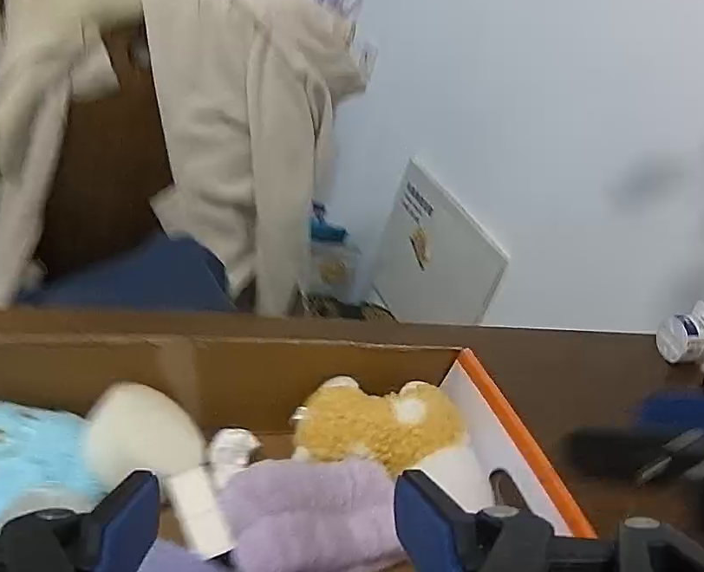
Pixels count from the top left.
further back: the point at (160, 305) or the tan bear plush at (378, 424): the point at (160, 305)
estimated 3D distance, the folded lilac towel at (317, 519) to the point at (84, 262): 72.6 cm
the cream round plush at (144, 432) distance from viewpoint: 29.9 cm
distance from camera to the cardboard box at (196, 367): 34.2 cm
